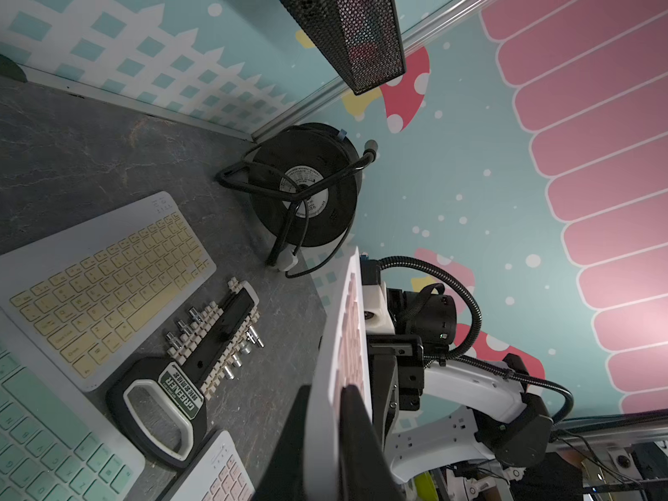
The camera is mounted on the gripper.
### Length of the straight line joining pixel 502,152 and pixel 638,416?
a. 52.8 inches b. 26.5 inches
b

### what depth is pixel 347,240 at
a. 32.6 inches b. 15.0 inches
a

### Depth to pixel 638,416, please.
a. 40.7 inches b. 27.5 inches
b

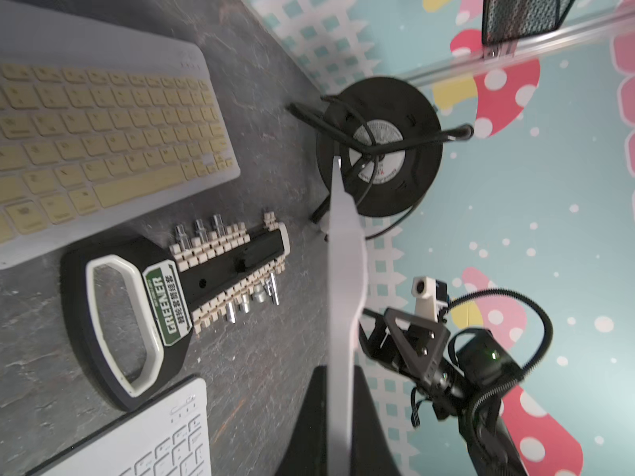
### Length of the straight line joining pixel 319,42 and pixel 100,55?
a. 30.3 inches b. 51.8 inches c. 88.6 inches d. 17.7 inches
d

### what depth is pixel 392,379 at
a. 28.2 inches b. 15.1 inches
a

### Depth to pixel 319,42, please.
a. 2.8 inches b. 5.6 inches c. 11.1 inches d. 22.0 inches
d

